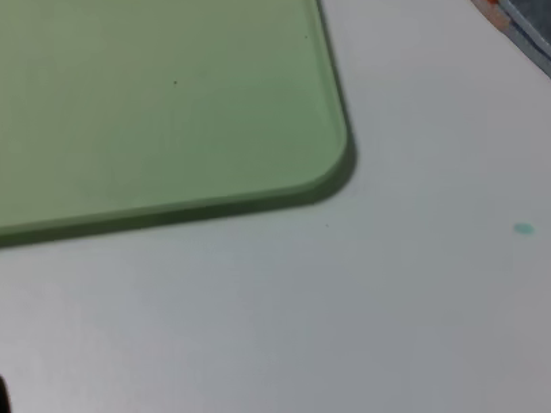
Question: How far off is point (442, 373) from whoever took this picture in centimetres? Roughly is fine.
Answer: 37 cm

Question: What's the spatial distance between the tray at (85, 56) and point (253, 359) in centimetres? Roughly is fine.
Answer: 21 cm

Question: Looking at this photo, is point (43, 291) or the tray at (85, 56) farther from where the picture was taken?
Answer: the tray at (85, 56)

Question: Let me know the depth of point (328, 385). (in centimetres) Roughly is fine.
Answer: 37 cm

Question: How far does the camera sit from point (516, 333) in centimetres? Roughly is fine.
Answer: 38 cm

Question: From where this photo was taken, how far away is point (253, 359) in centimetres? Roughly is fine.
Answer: 38 cm

